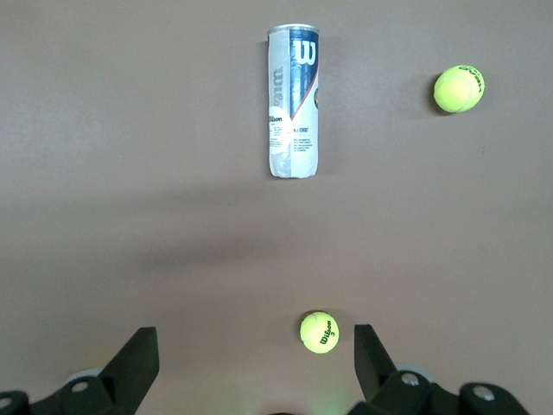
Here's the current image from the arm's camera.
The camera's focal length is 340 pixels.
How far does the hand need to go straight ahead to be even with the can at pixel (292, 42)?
12.5 inches.
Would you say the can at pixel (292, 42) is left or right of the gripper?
Right.
